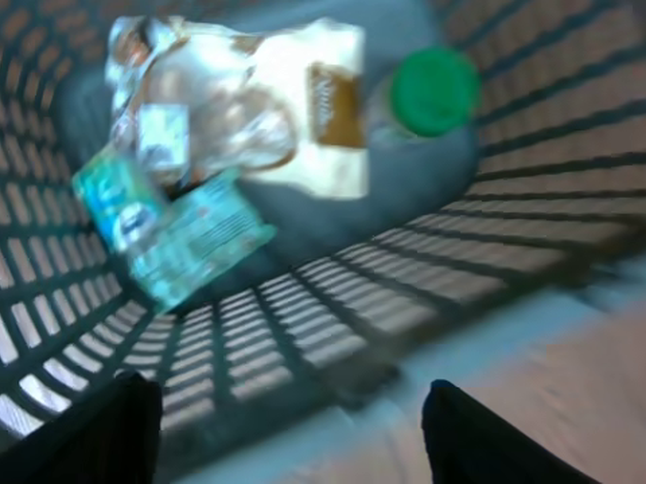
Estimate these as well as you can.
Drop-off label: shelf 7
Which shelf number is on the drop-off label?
Shelf 7
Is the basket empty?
No, it has items in it.
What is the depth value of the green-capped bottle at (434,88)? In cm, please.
~34.2 cm
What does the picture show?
It shows a look down into a dark slatted basket holding several packaged items and a green-topped container.
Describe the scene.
A dark plastic basket with slatted sides holds a few items, seen from above. Inside are teal packets, a partly clear package with white and brown areas, and something with a round green top. Two black gripper fingers show at the bottom edge of the photo.
